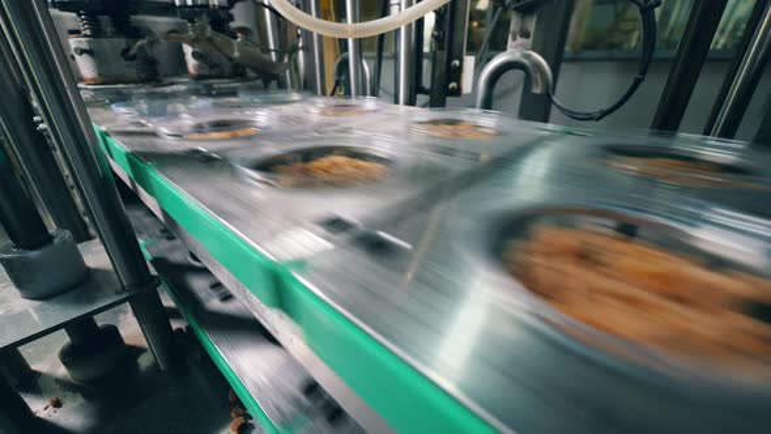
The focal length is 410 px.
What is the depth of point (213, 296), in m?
0.407
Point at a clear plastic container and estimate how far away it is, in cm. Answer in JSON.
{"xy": [216, 126], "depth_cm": 47.7}
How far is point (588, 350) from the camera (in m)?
0.182
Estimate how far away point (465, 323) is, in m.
0.190
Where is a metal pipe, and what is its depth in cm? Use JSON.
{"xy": [508, 64], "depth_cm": 55.0}
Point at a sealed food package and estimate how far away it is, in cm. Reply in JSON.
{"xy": [322, 166], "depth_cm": 34.5}
